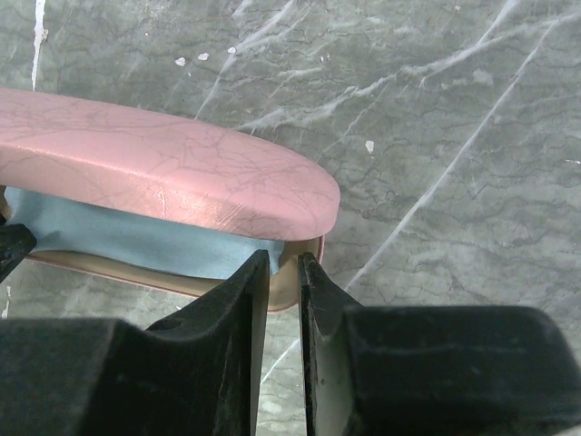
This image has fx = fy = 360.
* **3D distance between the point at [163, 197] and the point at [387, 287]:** 120 millimeters
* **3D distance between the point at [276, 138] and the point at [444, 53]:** 80 millimeters
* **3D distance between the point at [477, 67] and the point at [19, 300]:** 253 millimeters
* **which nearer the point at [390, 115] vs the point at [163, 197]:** The point at [163, 197]
